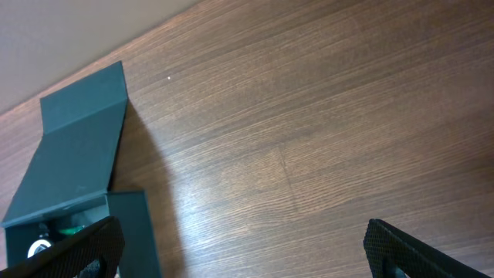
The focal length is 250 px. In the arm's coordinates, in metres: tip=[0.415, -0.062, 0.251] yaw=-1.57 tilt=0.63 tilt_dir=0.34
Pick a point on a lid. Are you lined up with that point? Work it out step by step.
Lid: at (65, 180)
Where the gripper would land if lowered straight down: (290, 193)
Gap right in the image ≈ -0.331 m
Gap up in the image ≈ 0.015 m
Image right, in the arm's axes = (cos(yaw), sin(yaw)) = (cos(-1.57), sin(-1.57)) = (0.001, -1.000)
Image up, in the arm's axes = (-sin(yaw), cos(yaw)) = (1.000, 0.001)
Move = gap right · image right + gap up · image up = -0.331 · (0.001, -1.000) + 0.015 · (1.000, 0.001) = (0.015, 0.331) m
New position = tip + move = (0.415, -0.062) + (0.015, 0.331) = (0.430, 0.269) m
Distance to move = √(0.015² + 0.331²) = 0.331 m
Lined up (within 0.02 m)? 0.331 ≥ 0.02, so no
